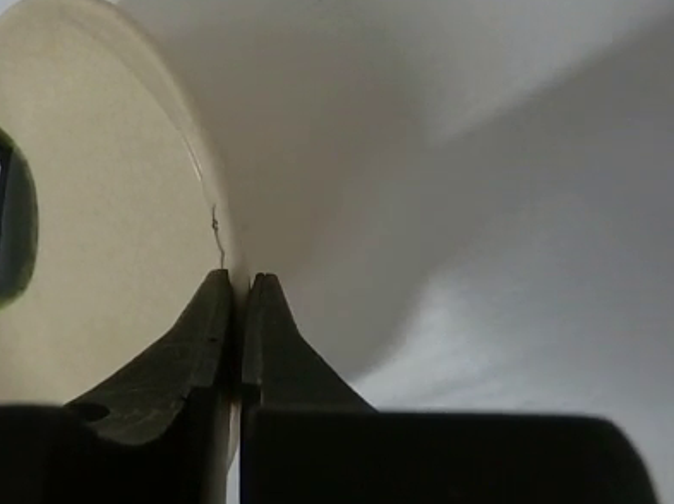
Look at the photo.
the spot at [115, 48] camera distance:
17 cm
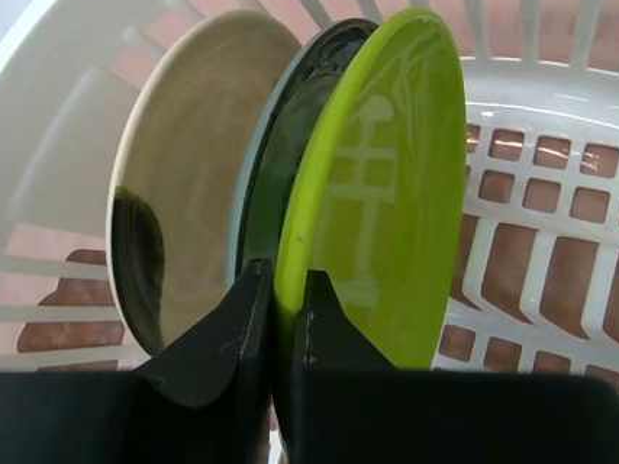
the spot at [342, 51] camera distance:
19 cm
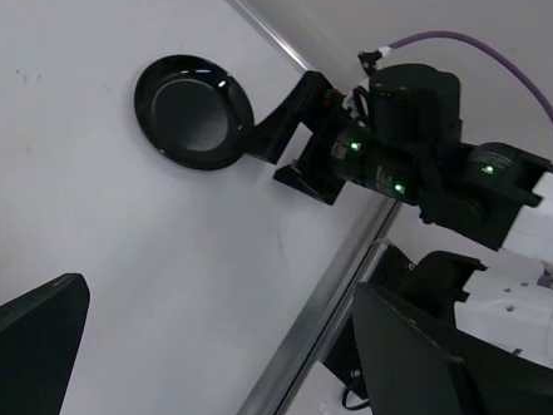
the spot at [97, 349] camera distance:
45 cm
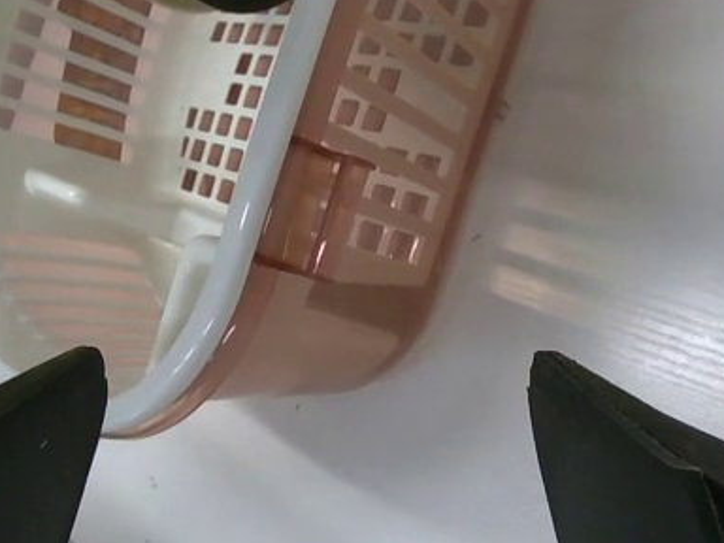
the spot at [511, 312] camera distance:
36 cm
